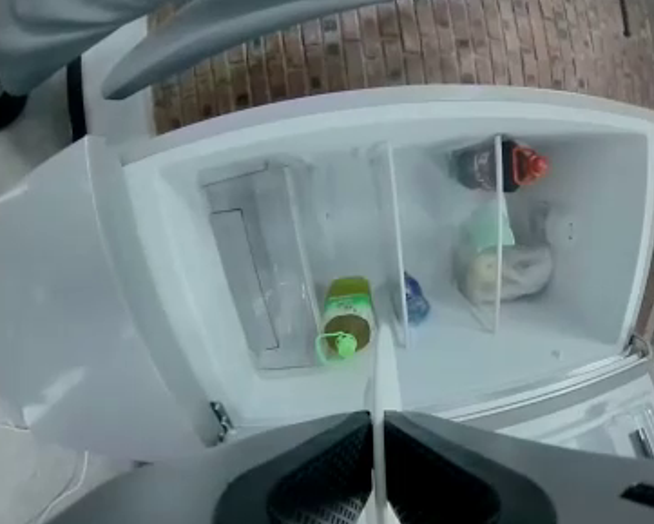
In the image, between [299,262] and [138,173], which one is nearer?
[138,173]

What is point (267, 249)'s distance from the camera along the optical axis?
1.525 ft

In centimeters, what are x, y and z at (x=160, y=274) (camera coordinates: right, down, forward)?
(-23.0, 1.5, 36.0)

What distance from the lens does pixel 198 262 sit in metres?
0.410

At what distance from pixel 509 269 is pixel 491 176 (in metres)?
0.247

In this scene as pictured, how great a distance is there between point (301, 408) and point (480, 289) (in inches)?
19.10

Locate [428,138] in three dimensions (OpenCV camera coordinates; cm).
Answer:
(17.5, -22.5, 44.8)

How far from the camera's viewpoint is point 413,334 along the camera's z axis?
582mm

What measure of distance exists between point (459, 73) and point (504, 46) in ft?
0.687

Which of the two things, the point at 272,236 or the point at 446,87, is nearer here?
the point at 446,87

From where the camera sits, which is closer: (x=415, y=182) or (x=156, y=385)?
(x=156, y=385)

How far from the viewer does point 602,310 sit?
0.381 meters

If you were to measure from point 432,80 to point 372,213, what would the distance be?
18.50 inches

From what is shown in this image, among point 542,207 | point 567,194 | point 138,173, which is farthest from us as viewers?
point 542,207

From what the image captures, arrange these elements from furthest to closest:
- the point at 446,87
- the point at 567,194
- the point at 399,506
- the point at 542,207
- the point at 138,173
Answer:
the point at 542,207, the point at 567,194, the point at 138,173, the point at 446,87, the point at 399,506

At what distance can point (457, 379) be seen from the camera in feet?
1.389

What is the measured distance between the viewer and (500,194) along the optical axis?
0.427m

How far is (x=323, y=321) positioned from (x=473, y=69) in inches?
34.88

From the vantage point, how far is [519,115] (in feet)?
0.880

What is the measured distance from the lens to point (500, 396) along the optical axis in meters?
0.353

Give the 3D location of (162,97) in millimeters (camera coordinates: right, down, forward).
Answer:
(-557, -541, 797)

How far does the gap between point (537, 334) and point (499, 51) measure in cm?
89.2

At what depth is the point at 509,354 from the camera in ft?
1.434
